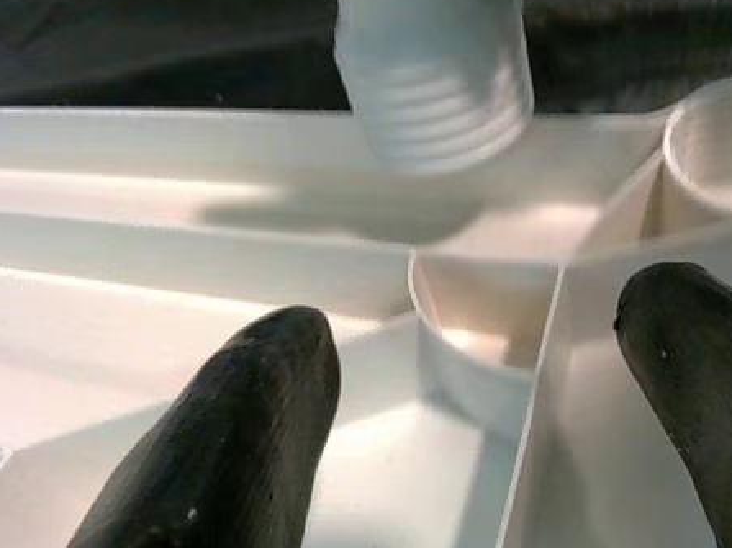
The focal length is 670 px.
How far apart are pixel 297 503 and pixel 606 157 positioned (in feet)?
0.457

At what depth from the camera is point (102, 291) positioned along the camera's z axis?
9.14 inches

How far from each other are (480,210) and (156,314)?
10.5 centimetres

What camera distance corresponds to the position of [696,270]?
9.0 centimetres

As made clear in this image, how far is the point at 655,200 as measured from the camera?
0.577ft

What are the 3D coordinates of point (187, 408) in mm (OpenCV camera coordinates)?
(-19, 14, 73)

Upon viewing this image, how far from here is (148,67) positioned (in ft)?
1.081

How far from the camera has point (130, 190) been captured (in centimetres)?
25.6

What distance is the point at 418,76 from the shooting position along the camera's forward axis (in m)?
0.142

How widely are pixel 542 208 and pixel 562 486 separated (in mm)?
87

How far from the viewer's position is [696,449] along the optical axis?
3.21 inches

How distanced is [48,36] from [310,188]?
0.255 m

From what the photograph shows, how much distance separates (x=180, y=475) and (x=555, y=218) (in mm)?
150

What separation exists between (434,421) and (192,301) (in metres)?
0.092

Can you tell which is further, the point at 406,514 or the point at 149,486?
the point at 406,514

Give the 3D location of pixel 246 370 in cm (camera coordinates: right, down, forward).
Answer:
(-1.4, 1.1, 7.8)

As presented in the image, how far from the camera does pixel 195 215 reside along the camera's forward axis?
0.236 m

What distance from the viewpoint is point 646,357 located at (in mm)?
94

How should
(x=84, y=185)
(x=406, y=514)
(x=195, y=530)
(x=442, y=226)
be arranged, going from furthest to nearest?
1. (x=84, y=185)
2. (x=442, y=226)
3. (x=406, y=514)
4. (x=195, y=530)

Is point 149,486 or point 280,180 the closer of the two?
point 149,486

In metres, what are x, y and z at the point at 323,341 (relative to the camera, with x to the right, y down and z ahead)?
(-0.006, 0.010, 0.099)

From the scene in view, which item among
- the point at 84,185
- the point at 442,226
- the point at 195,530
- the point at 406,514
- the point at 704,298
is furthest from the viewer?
the point at 84,185

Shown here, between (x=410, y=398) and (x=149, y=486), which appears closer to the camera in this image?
(x=149, y=486)
